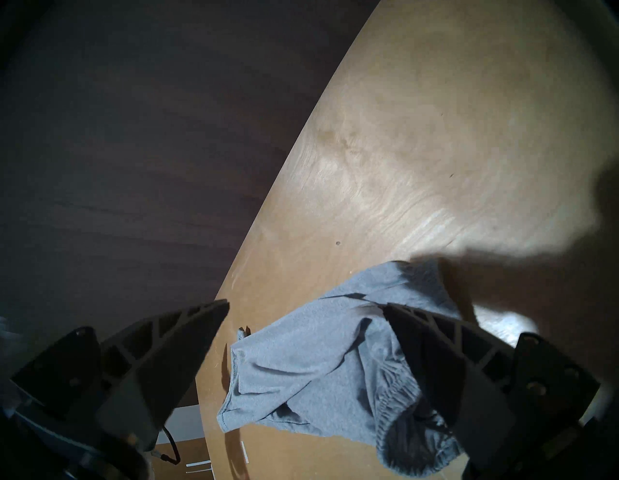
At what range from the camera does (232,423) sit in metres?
0.311

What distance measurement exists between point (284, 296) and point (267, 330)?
58 millimetres

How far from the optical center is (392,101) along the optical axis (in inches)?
8.58

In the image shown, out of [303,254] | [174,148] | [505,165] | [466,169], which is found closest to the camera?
[505,165]

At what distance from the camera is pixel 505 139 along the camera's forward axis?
0.137 meters

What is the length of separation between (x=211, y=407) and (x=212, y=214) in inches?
20.72

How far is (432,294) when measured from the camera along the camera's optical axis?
0.151 metres

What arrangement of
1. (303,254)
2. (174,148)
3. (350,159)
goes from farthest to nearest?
(174,148), (303,254), (350,159)

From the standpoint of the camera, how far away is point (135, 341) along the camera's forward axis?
0.065 m

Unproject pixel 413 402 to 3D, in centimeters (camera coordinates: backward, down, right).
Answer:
(-14.7, 11.5, 7.5)

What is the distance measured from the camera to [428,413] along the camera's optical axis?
0.146 meters

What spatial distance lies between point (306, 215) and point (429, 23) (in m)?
0.253

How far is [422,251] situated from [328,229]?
0.117m

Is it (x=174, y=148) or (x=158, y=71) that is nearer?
(x=158, y=71)

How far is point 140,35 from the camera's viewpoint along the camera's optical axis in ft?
0.742

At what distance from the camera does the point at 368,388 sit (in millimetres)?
184

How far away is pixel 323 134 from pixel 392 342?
0.255 m

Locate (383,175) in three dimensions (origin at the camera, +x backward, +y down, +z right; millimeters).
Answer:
(-219, -59, 74)

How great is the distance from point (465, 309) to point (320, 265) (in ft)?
0.528

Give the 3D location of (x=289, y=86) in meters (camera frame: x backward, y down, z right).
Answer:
(-0.336, -0.227, -0.026)

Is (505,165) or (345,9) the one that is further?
(345,9)

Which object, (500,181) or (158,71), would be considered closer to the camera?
(500,181)

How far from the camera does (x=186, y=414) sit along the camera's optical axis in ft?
4.197
